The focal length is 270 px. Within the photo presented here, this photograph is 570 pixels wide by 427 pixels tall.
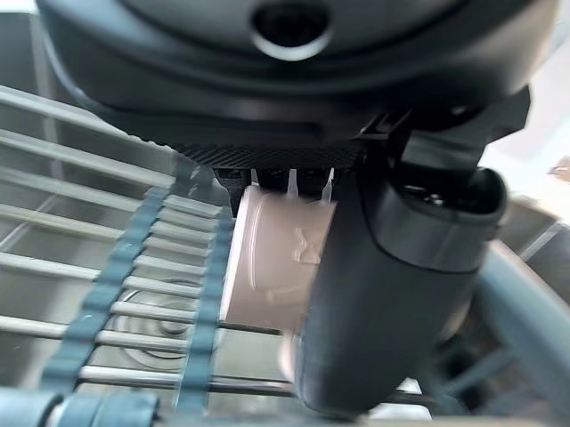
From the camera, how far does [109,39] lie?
0.043m

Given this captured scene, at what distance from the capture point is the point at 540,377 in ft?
0.319

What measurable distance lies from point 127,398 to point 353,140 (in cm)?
9.4

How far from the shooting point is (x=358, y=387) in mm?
75

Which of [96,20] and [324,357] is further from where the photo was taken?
[324,357]

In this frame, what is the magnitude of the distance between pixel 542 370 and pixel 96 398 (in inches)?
5.91

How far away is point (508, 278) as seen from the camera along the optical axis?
110 millimetres

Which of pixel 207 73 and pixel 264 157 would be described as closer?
pixel 207 73

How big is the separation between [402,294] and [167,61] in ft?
0.201

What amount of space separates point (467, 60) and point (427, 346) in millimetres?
59

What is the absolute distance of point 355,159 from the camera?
7.4 cm

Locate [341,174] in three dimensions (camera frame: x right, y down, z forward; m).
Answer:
(0.015, -0.016, 0.089)

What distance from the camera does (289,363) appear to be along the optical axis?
0.095 metres

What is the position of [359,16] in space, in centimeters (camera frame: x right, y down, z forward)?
(0.9, -3.0, 3.9)

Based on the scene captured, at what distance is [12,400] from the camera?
0.218ft

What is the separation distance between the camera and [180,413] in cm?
8.4
